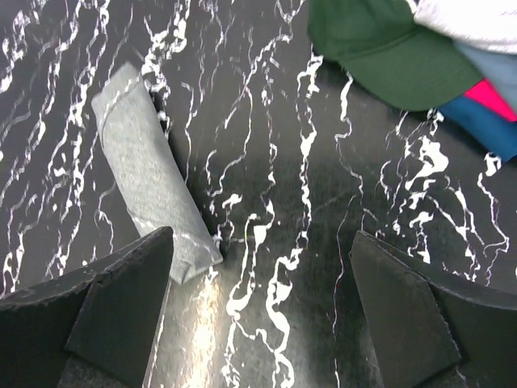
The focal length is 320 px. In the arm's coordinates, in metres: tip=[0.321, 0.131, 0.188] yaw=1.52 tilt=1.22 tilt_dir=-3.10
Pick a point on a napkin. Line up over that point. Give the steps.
Napkin: at (149, 174)
Where the gripper would land: (301, 273)
Error right in the picture ≈ -0.146 m
Error up in the picture ≈ 0.099 m
Picture right, in the arm's axes = (cos(yaw), sin(yaw)) = (cos(1.52), sin(1.52)) = (0.051, 0.999)
Picture up, in the arm's axes = (-sin(yaw), cos(yaw)) = (-0.999, 0.051)
Move = error right × picture right + error up × picture up = -0.146 × (0.051, 0.999) + 0.099 × (-0.999, 0.051) = (-0.106, -0.141) m
New position = tip + move = (0.321, 0.131) + (-0.106, -0.141) = (0.215, -0.010) m
Length of the move = √((-0.106)² + (-0.141)²) = 0.176 m
Lined up already (within 0.02 m)? 0.176 ≥ 0.02, so no
